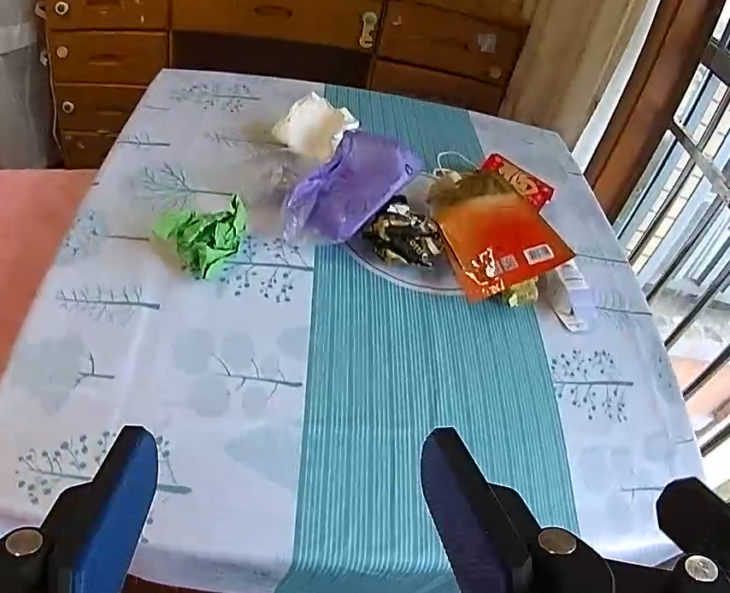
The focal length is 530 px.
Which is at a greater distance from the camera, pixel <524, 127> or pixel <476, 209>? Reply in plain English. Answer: Looks like pixel <524, 127>.
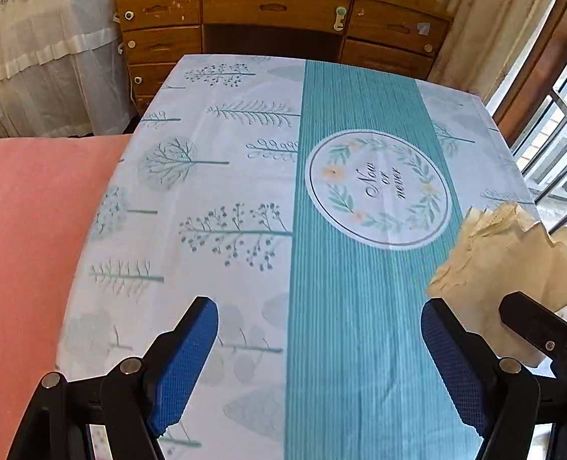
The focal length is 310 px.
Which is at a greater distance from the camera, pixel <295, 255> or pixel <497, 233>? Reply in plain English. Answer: Looks like pixel <295, 255>.
